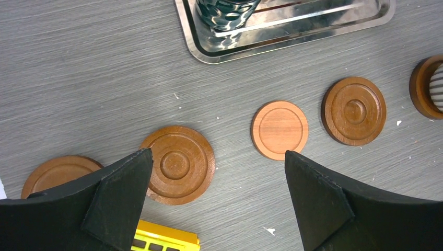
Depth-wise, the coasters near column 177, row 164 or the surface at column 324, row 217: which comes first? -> the surface at column 324, row 217
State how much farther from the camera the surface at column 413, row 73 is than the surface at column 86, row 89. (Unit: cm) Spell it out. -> eight centimetres
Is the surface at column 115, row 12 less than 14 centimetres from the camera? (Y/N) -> N
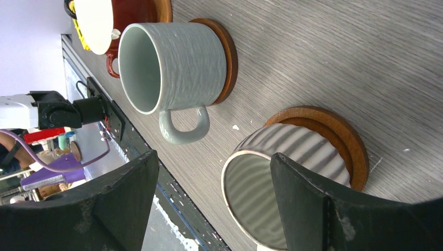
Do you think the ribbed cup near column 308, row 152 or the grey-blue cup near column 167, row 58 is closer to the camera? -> the ribbed cup
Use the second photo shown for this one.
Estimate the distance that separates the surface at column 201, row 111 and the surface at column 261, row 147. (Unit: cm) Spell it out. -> thirteen centimetres
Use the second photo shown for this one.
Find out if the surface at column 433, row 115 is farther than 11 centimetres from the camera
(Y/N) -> Y
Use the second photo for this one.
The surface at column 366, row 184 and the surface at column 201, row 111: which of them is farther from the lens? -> the surface at column 201, row 111
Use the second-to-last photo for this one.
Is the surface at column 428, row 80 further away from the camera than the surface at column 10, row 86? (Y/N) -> Y
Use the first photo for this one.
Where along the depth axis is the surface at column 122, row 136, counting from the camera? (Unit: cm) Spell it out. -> thirty-one centimetres
